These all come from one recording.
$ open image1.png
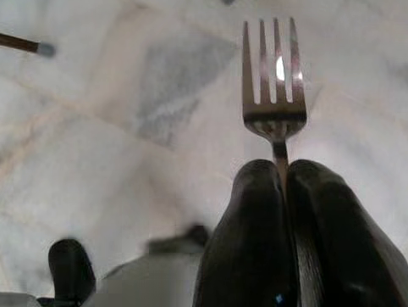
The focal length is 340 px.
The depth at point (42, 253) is 26.6 in.
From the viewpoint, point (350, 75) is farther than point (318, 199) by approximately 22.9 in.
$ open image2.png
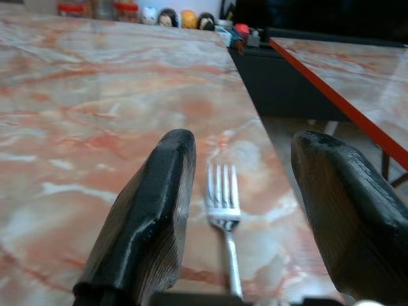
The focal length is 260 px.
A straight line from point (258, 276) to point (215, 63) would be 18.1 in long.
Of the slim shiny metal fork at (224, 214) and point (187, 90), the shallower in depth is the slim shiny metal fork at (224, 214).
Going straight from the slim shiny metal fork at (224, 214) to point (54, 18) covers 36.4 in.
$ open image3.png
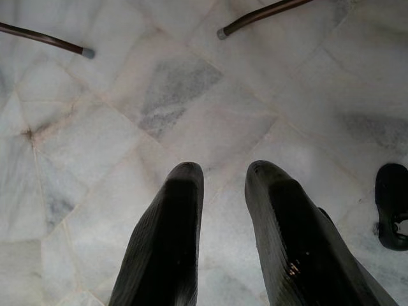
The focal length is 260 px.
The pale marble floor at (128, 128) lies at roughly 28.9 in from the camera.
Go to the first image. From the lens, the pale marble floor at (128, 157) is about 26.7 in away.
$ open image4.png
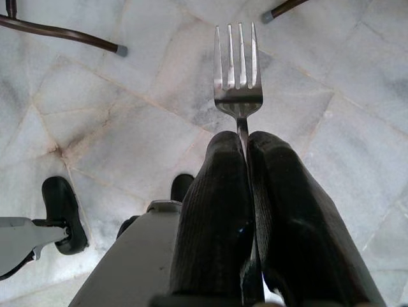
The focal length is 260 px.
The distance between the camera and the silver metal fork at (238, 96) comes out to 4.5 in.
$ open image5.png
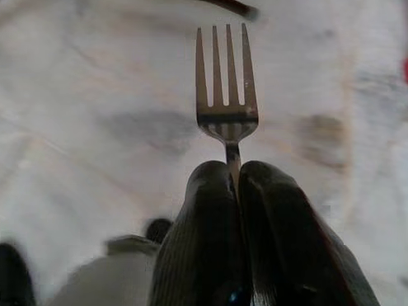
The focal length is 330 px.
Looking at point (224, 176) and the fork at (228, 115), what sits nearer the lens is point (224, 176).
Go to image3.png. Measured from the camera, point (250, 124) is 26.3 in away.
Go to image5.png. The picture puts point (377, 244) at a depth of 25.9 in.
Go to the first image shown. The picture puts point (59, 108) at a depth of 27.8 in.
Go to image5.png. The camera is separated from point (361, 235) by 25.9 in.
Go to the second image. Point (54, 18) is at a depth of 32.2 in.
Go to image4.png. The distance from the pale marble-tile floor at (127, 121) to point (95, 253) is 13.7 in.
